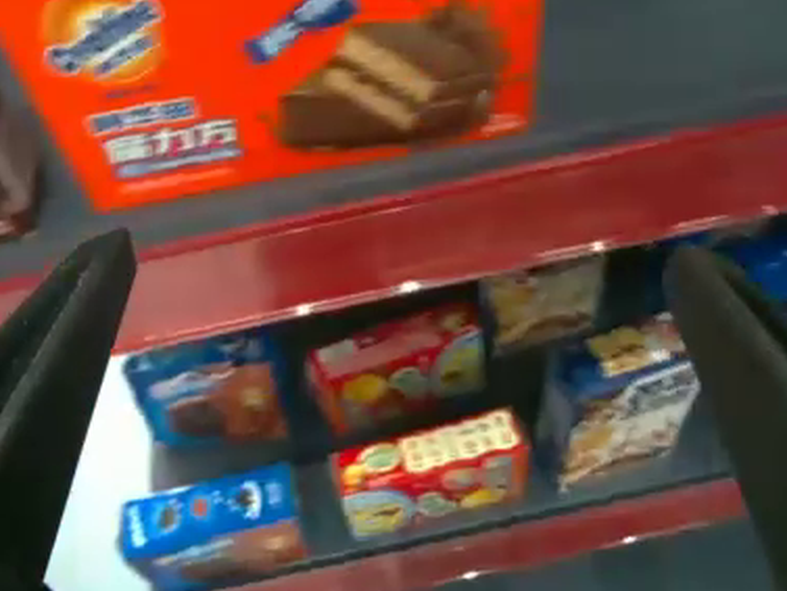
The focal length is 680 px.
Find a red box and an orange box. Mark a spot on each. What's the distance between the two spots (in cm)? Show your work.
Red box: pixel (383, 372), depth ≈ 59.9 cm
Orange box: pixel (245, 49), depth ≈ 22.1 cm
Gap in the image plane ≈ 16.1 cm
Depth gap = 59.9 − 22.1 = 37.8 cm
Total distance = √(gap in the image plane² + depth gap²) = √(16.1² + 37.8²) = 41.1 cm
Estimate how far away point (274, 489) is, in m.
0.534
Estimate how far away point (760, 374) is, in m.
0.096
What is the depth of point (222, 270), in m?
0.257
